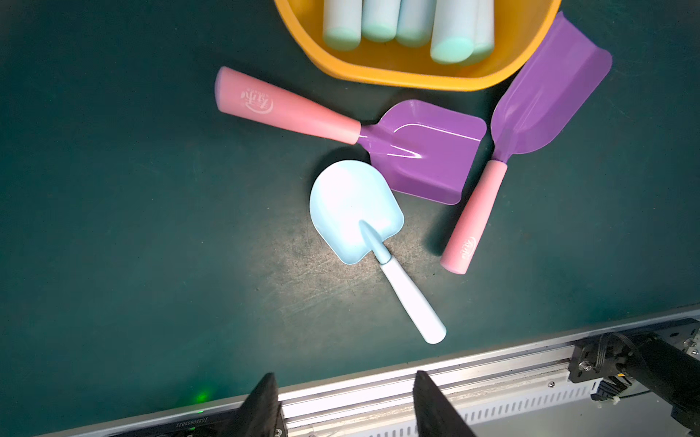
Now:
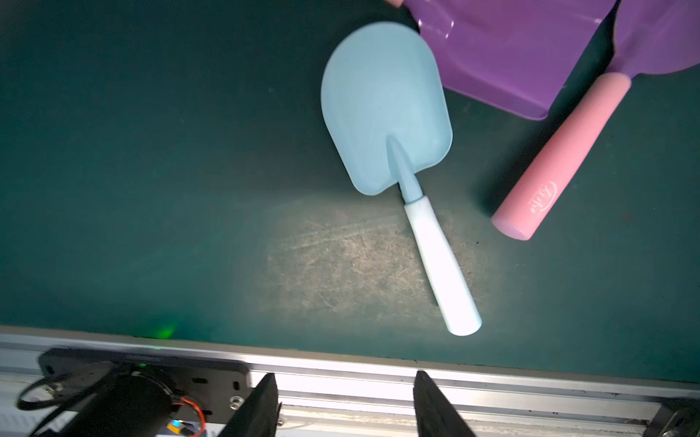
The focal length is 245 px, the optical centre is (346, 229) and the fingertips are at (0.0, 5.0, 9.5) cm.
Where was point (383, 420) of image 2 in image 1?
[391, 412]
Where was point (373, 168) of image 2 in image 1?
[353, 245]
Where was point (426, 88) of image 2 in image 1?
[381, 192]
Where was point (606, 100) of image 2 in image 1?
[494, 179]
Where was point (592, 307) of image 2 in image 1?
[517, 296]
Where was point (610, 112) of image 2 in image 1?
[498, 186]
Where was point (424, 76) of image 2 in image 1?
[378, 186]
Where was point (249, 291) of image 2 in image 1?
[272, 348]
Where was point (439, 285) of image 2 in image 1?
[413, 313]
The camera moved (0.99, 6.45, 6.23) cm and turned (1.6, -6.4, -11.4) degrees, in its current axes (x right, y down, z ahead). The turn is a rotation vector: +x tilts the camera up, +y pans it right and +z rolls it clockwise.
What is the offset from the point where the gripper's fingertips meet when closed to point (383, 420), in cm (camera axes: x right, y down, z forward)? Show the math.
In image 1: (391, 412)
Lens distortion: small, but non-square pixels can throw off triangulation
Estimated depth: about 26.3 cm
Right of the camera: about 4.0 cm
Down from the camera: about 19.2 cm
From the fingertips = (right, down, depth) - fingertips = (4.0, 19.2, 26.3) - (0.0, 5.0, 9.5) = (4.0, 14.2, 16.8) cm
Is that point where the fingertips would close? no
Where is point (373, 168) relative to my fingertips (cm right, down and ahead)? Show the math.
In image 1: (353, 245)
Lens distortion: small
Corrected for the turn = (353, 245) rotated by (-1.6, 6.4, 11.4) degrees = (376, 256)
Shift in y = 256 - 168 = 88 px
Pixels from centre = 256 - 229 = 27 px
Depth = (focal length * move down - pixels from centre * move ahead) / shift = (245 * 6.45 - 27 * 6.23) / 88 = (1580.25 - 168.21) / 88 = 1412.04 / 88 = 16.0 cm
Right of the camera: about 1.7 cm
Down from the camera: about -3.7 cm
From the fingertips = (right, down, depth) - fingertips = (1.7, -3.7, 16.0) - (0.0, 5.0, 9.5) = (1.7, -8.7, 6.5) cm
Is that point where the fingertips would close? no
